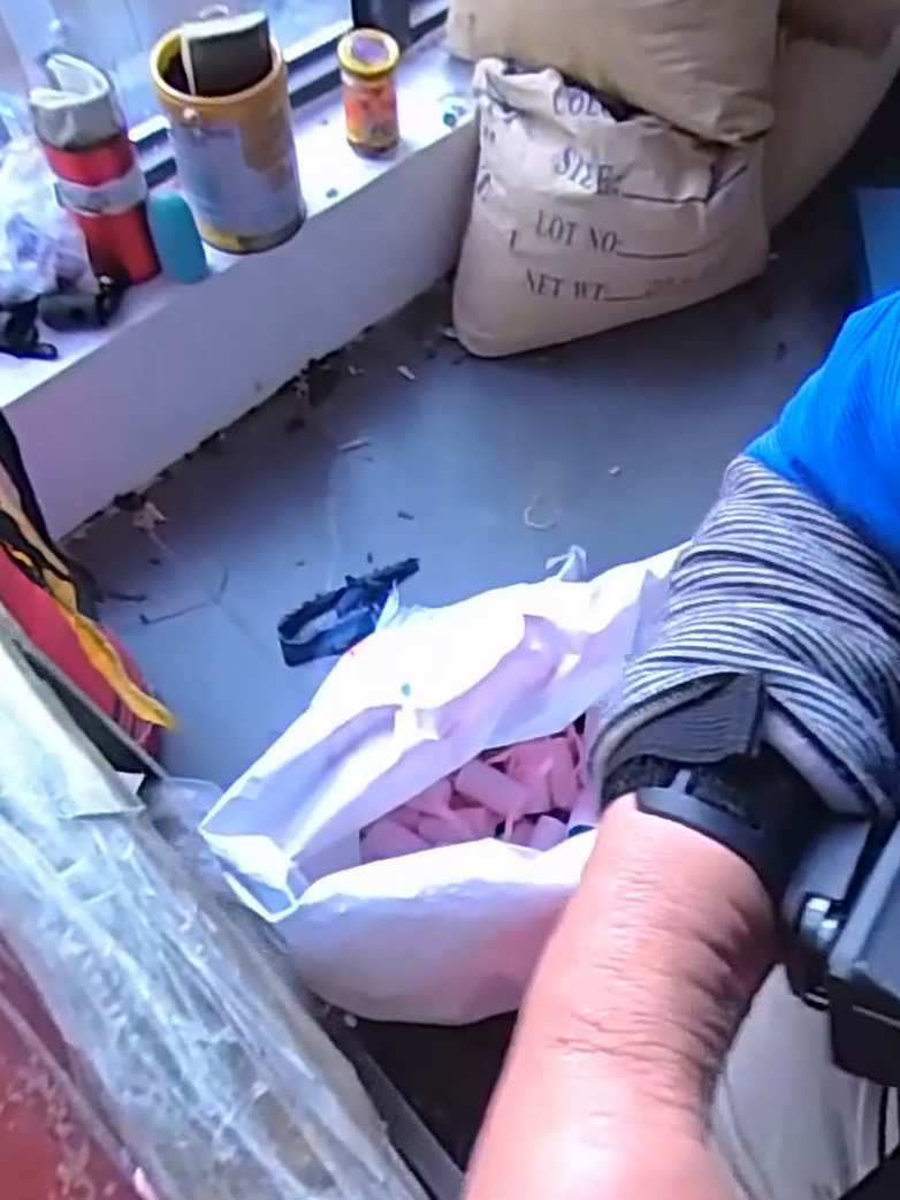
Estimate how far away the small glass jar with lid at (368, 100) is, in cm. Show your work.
Endpoints: (365, 27), (377, 156)
Real size ≈ 15.0 cm
Size in the image = sqrt((377 - 365)^2 + (156 - 27)^2) = 130 px
Focal length ≈ 910 px
Depth = focal length * real size / size in the image = 910 * 15.0 / 130 = 105.0 cm
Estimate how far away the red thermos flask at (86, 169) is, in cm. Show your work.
Endpoints: (55, 52), (137, 285)
Real size ≈ 24.5 cm
Size in the image = sqrt((137 - 55)^2 + (285 - 52)^2) = 247 px
Depth = focal length * real size / size in the image = 910 * 24.5 / 247 = 90.3 cm
